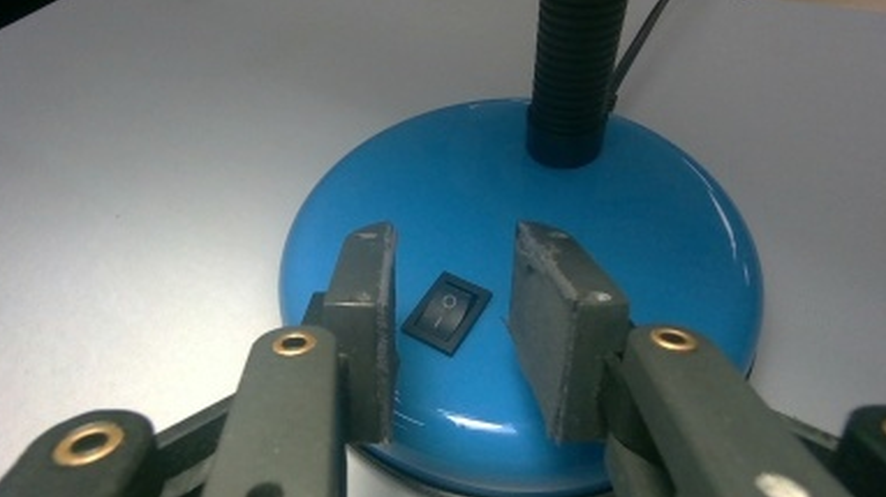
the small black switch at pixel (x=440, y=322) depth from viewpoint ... 126 mm
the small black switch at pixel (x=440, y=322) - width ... 15 mm
